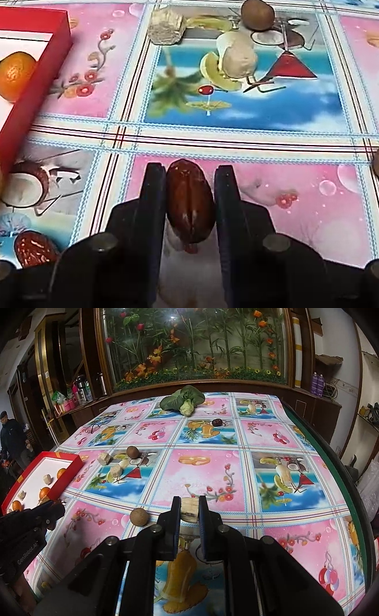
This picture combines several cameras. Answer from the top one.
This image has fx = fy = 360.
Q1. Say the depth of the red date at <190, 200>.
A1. 4.8 inches

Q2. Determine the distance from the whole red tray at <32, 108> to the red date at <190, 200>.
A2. 5.0 inches

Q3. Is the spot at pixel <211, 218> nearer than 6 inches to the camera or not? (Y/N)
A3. Y

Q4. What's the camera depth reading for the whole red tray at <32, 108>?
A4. 7.7 inches

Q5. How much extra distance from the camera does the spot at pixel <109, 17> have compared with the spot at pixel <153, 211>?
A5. 6.5 inches

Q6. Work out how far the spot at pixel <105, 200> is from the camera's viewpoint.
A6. 6.9 inches

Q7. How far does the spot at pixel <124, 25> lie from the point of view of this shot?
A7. 10.2 inches

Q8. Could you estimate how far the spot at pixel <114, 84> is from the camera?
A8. 8.8 inches

